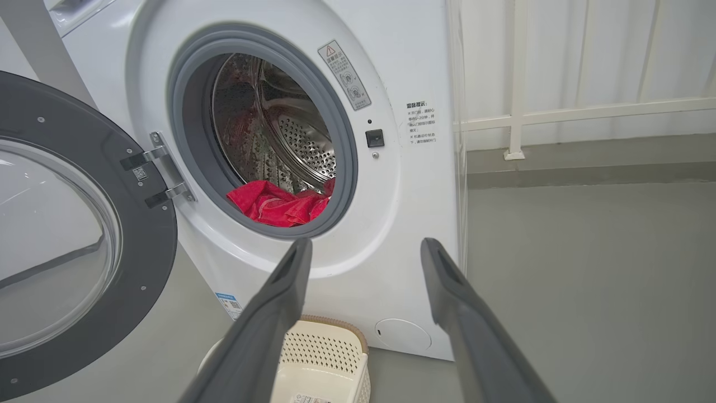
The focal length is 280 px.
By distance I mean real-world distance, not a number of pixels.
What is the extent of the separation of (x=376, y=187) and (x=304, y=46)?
0.626ft

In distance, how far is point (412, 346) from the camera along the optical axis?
1.629 ft

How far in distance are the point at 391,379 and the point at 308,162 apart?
55.4cm

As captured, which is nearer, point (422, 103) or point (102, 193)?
point (422, 103)

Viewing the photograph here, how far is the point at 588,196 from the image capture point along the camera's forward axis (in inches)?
33.83

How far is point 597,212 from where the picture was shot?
0.788 metres

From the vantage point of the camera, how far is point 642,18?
72.2cm

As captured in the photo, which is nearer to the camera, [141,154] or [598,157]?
[141,154]

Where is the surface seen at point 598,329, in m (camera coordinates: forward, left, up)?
(0.499, -0.456, -0.239)

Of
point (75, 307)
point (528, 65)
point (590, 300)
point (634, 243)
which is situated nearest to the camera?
point (75, 307)

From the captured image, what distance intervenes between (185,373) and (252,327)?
754 millimetres

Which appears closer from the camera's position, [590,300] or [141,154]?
[141,154]

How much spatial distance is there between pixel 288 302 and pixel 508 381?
0.054m

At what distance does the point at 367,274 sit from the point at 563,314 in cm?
43.0

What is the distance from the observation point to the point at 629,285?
0.562m

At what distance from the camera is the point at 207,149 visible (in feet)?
1.602

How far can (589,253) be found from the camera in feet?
2.171

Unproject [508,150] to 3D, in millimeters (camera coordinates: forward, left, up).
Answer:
(1020, -570, 198)

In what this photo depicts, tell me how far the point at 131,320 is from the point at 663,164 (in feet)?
4.631

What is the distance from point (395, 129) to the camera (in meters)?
0.320

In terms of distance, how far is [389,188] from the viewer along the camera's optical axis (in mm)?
364

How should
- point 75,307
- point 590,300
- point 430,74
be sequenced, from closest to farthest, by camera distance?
point 430,74, point 75,307, point 590,300

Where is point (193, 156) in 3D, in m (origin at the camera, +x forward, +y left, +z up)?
(0.459, 0.276, 0.079)
